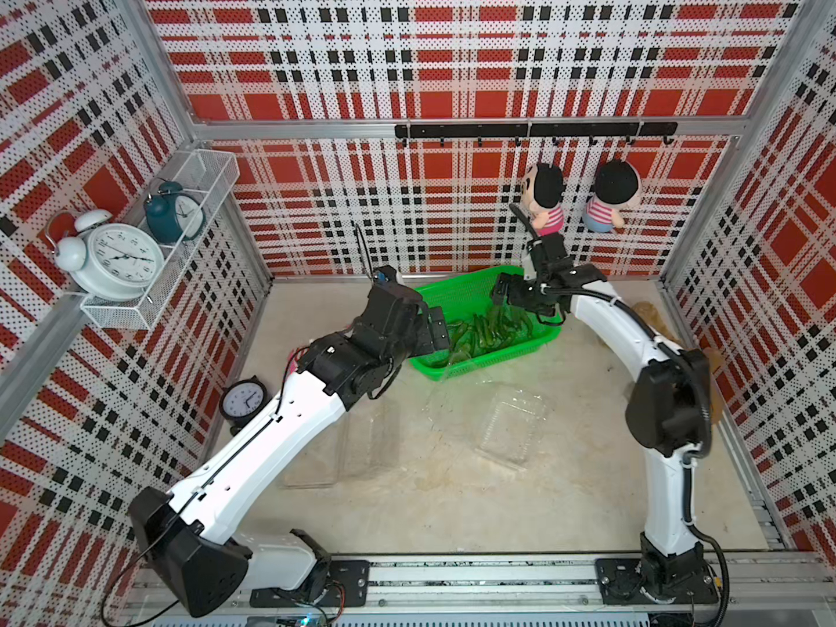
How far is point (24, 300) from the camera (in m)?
0.57
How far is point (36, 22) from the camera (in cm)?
59.2
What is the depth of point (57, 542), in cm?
61.1
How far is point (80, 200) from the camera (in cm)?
65.8
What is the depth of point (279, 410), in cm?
45.8
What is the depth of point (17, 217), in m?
0.56
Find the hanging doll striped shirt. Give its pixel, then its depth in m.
(617, 184), 0.940 m
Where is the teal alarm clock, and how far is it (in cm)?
(173, 215), 72.4 cm
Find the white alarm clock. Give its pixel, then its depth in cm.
(105, 260), 62.3 cm
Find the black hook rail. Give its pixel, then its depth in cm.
(590, 131), 91.5 cm
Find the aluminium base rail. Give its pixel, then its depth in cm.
(414, 607), 73.5 cm
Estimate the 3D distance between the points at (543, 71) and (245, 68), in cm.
58.8
